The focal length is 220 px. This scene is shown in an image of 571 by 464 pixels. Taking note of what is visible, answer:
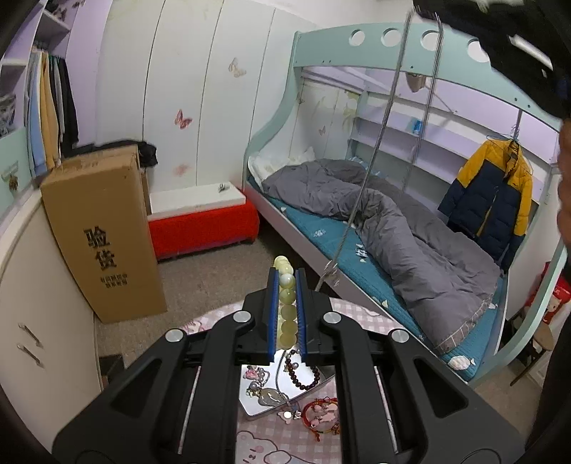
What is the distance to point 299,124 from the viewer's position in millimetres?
1734

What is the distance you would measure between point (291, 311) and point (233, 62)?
159.4 centimetres

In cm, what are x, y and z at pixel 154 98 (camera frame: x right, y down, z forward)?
(-83.0, -76.3, 103.4)

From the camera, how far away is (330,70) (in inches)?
60.67

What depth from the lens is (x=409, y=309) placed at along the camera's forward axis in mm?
744

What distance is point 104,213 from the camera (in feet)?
2.042

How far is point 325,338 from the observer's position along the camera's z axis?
72 mm

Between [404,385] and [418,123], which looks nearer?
[404,385]

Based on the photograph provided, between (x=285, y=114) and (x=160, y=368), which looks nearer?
(x=160, y=368)

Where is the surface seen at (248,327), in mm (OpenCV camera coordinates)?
(-15, 40, 75)

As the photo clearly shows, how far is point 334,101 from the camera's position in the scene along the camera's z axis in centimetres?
179.4

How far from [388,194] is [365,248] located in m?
0.503

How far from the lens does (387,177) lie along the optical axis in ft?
6.309

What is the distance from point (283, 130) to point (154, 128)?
99.6 centimetres

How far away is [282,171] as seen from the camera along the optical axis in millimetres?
1567

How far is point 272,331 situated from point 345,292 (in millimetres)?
990

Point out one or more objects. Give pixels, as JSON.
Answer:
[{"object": "red cord bracelet", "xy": [321, 416]}, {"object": "dark red bead bracelet", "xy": [303, 371]}, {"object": "pink checked tablecloth", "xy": [286, 443]}, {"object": "pale green bead bracelet", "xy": [287, 299]}, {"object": "metal tray", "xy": [257, 410]}, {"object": "pendant necklace", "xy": [268, 394]}]

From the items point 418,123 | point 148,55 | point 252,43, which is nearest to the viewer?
point 148,55
